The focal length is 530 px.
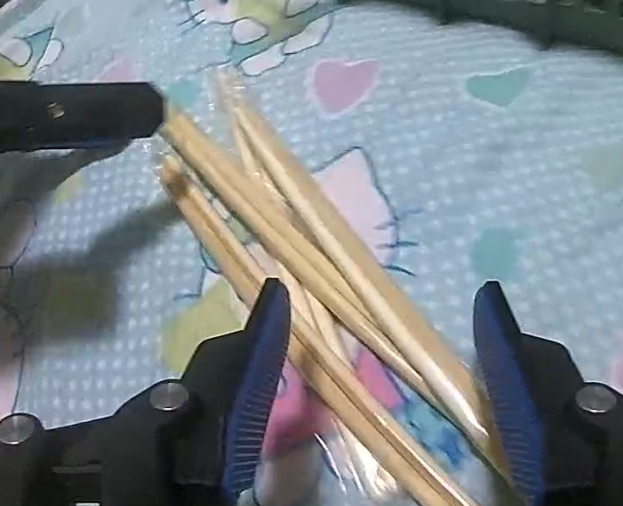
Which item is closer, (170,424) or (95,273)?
(170,424)

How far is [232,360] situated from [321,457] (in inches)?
2.48

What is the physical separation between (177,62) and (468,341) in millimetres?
193

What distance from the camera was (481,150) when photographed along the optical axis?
18.4 centimetres

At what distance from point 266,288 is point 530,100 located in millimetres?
133

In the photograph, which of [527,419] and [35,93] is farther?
[35,93]

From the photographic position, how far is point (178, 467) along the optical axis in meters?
0.075

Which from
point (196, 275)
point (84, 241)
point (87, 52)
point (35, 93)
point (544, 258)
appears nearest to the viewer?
point (35, 93)

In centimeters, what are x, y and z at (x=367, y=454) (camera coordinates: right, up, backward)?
(1.4, -5.8, -14.3)

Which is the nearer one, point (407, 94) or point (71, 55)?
point (407, 94)

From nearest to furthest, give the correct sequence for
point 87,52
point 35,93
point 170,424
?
point 170,424, point 35,93, point 87,52

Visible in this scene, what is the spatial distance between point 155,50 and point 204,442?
23.6cm

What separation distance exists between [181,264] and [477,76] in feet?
0.457

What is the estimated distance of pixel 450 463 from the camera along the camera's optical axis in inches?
5.36

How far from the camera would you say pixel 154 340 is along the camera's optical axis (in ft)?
0.580

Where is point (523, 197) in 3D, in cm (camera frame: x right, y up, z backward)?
(7.2, 1.8, -17.1)

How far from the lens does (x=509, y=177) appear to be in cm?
17.6

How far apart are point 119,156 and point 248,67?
73 millimetres

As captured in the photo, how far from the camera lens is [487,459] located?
132 millimetres

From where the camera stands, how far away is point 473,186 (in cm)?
17.8

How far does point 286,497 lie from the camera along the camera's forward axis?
142mm

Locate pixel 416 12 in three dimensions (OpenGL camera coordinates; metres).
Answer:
(0.049, 0.114, -0.232)

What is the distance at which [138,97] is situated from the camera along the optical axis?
0.164 metres
